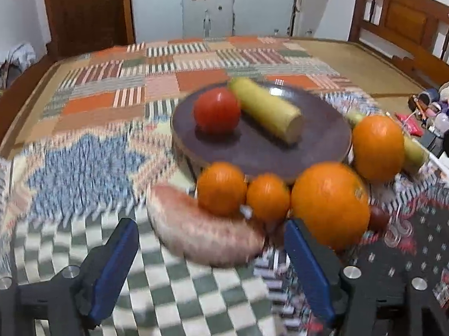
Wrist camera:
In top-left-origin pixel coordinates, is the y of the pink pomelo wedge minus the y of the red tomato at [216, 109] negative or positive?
positive

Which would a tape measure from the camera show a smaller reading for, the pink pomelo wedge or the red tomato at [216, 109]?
the pink pomelo wedge

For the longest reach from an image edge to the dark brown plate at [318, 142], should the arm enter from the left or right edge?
left

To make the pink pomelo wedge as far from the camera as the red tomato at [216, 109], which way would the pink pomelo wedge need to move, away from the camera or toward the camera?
away from the camera

